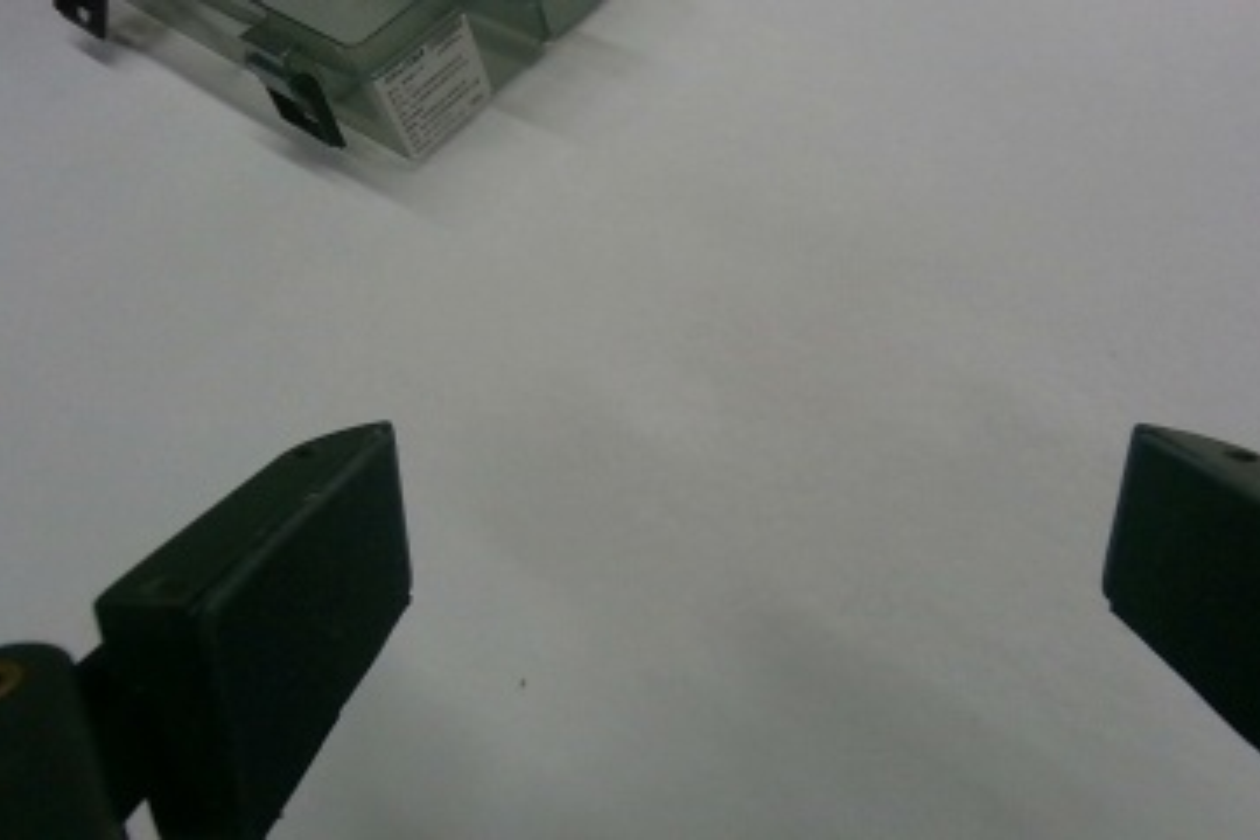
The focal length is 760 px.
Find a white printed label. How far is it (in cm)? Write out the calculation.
Location: (432, 89)
Edge pixels: (392, 122), (478, 55)
Size in pixels = sqrt((478 - 392)^2 + (122 - 55)^2) = 109 px
True size: about 3.3 cm
Distance = focal length * true size / size in pixels = 760 * 3.3 / 109 = 23.0 cm
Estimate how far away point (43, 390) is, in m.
0.21
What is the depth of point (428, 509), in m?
0.18
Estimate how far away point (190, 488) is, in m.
0.19
